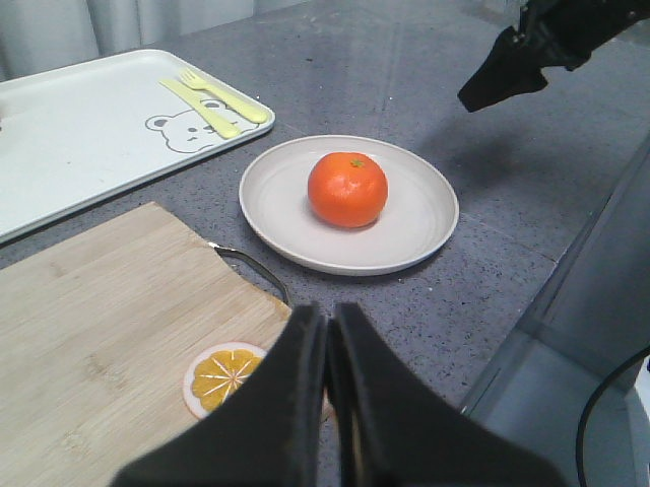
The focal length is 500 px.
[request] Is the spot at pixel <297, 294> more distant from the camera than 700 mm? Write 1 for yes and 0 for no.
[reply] 0
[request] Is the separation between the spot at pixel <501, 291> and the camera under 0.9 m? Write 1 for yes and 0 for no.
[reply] 1
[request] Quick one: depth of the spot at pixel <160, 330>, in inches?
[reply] roughly 13.1 in
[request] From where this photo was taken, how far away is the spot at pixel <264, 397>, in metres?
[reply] roughly 0.077 m
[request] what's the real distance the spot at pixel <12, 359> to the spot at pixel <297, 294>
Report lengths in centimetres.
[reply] roughly 18.9 cm
